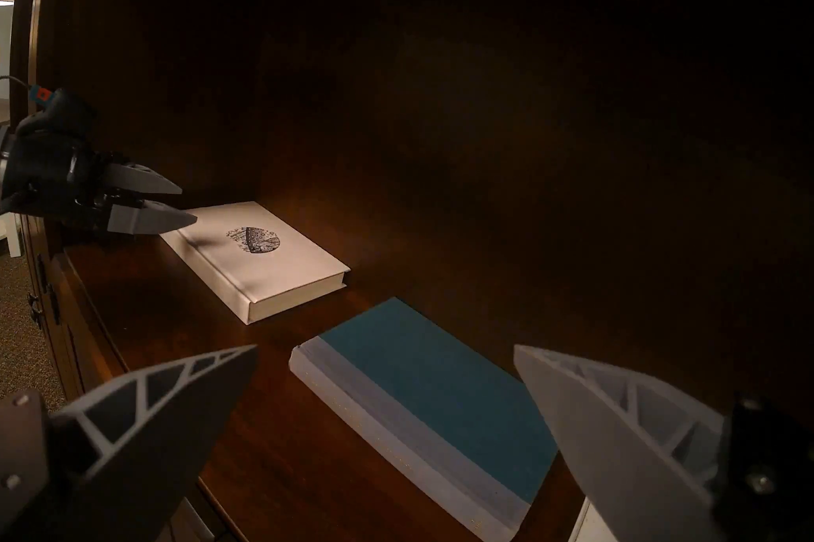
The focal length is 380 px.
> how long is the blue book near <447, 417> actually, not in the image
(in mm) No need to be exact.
About 237 mm.
